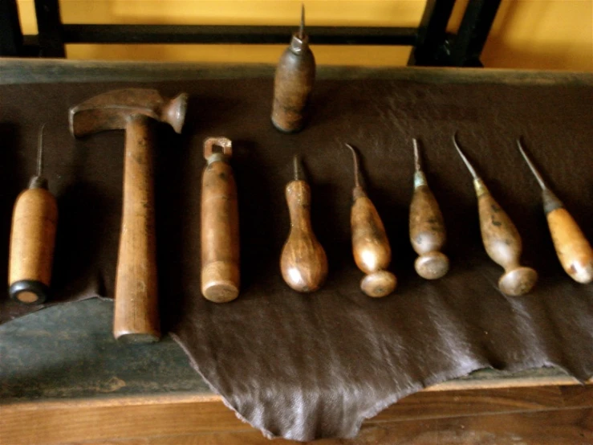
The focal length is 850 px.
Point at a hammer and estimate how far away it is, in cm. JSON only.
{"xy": [134, 199], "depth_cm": 75.1}
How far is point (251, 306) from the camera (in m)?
0.73
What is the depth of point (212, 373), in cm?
69.3
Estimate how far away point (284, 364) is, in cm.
70.4
